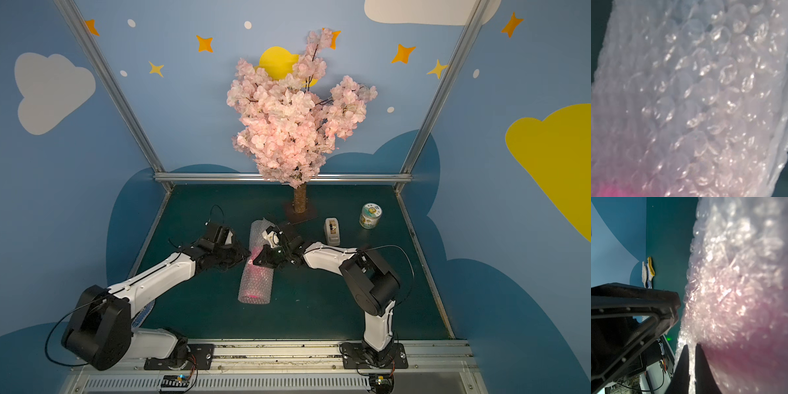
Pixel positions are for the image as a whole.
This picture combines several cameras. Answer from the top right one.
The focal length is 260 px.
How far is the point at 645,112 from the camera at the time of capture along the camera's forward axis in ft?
0.343

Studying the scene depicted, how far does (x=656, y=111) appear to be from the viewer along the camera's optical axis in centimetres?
10.3

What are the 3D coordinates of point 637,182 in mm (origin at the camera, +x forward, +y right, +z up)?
(102, -21, -32)

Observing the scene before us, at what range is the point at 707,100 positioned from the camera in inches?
4.01

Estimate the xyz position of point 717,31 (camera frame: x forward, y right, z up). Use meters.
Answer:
(0.103, 0.009, 0.021)

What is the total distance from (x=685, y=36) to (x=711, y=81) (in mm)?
18

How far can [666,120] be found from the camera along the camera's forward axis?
102 millimetres

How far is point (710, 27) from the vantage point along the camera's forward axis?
10.3cm

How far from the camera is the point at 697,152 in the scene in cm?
10.0

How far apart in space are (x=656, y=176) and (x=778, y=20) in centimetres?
6.8

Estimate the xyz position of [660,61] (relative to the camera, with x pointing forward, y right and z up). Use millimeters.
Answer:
(105, -12, 12)

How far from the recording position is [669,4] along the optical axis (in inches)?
4.17

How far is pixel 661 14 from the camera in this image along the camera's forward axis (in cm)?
10.7

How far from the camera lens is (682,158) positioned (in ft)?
0.327
